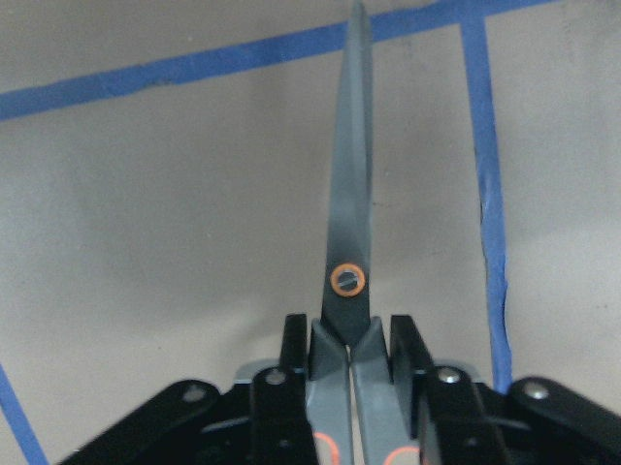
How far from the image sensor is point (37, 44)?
172 mm

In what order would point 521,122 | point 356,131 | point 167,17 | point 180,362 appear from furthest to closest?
point 180,362 > point 521,122 > point 167,17 > point 356,131

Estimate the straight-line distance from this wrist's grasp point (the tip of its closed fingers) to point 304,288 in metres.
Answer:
0.054

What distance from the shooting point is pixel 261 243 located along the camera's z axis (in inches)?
7.92

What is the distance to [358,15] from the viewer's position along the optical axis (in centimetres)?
17.6

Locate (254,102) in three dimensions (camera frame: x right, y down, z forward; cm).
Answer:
(-2.6, -5.2, 18.4)

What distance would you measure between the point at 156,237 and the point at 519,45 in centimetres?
17.2

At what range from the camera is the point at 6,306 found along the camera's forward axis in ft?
0.659

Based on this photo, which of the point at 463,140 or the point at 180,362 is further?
the point at 180,362

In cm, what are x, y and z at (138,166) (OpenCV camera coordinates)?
(-7.5, -2.7, 18.8)

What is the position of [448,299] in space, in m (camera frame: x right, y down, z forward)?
(0.062, 0.033, 0.215)

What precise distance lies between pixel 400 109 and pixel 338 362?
0.107 meters

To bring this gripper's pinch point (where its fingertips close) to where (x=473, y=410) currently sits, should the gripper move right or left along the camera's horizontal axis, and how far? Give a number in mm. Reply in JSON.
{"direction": "right", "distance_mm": 20}

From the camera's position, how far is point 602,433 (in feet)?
0.288

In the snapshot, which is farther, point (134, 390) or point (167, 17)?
point (134, 390)

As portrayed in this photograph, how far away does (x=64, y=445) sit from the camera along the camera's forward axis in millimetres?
223

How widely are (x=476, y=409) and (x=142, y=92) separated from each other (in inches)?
6.42

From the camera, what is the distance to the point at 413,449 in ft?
0.453

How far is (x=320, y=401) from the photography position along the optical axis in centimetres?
14.1

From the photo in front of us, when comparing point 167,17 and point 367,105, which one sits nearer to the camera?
point 367,105

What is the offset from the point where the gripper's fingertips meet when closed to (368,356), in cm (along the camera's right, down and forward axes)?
(0.4, 0.1, -1.4)

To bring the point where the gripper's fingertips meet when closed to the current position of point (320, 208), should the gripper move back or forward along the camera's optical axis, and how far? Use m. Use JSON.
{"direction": "forward", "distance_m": 0.039}

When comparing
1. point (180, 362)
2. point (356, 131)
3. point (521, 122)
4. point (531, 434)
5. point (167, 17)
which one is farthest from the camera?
point (180, 362)

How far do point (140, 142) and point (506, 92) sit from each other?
153 millimetres

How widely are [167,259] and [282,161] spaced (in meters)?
0.067

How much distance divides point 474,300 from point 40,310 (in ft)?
0.655

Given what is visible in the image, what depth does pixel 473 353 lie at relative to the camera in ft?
0.736
